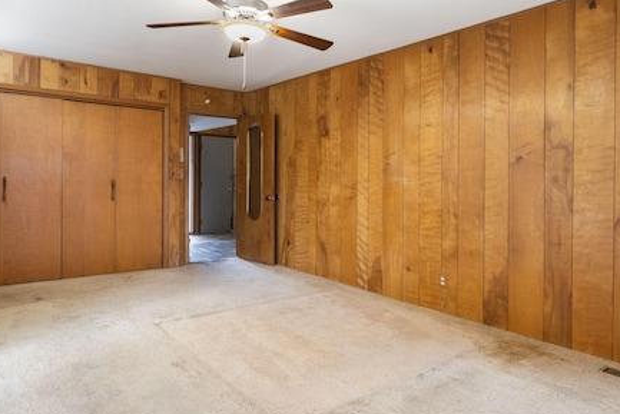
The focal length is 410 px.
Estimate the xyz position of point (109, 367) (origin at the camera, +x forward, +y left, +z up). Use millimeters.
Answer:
(2465, 1208, -955)

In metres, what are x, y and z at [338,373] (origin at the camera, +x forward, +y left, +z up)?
(2.53, -0.16, -0.97)

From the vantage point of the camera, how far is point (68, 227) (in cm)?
446

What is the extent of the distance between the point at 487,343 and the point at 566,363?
1.51ft

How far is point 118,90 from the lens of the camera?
4605mm

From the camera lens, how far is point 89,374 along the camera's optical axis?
93.4 inches

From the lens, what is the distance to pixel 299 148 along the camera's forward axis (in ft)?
16.6

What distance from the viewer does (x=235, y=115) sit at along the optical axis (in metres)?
5.73

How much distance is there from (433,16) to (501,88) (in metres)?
0.77

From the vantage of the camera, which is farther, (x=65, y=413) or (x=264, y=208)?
(x=264, y=208)

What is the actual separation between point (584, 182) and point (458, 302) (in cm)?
134

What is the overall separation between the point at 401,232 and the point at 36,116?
13.1 ft

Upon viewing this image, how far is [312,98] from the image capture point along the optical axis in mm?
4845

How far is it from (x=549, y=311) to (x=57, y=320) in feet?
12.1

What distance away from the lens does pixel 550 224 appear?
121 inches

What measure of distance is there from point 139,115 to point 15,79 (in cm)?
132

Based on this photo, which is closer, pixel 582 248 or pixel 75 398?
pixel 75 398

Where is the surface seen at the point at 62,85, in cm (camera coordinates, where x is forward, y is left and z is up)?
(424, 271, 133)

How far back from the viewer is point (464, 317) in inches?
142

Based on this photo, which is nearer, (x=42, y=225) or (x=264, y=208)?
(x=42, y=225)

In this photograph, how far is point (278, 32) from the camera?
104 inches

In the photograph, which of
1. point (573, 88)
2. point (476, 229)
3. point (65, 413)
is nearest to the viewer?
point (65, 413)

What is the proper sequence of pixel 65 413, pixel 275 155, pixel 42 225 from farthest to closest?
1. pixel 275 155
2. pixel 42 225
3. pixel 65 413
